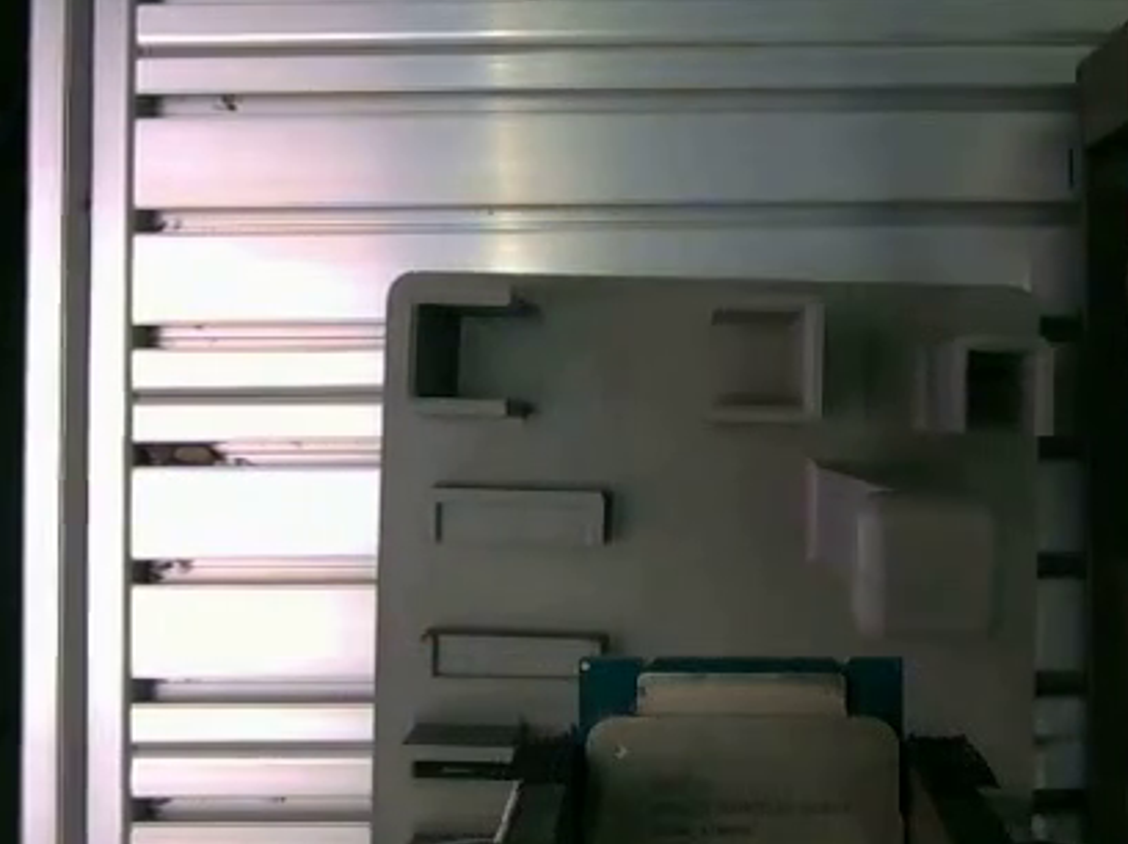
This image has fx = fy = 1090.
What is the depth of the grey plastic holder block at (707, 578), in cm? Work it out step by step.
Actual size: about 21.6 cm
Endpoints: (378, 571), (1032, 586)
Size in the image = sqrt((1032 - 378)^2 + (586 - 571)^2) = 654 px
Distance = focal length * actual size / size in the image = 1090 * 21.6 / 654 = 36.0 cm
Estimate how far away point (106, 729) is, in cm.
36.3
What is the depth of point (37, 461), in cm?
36.5
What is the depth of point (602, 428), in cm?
36.0
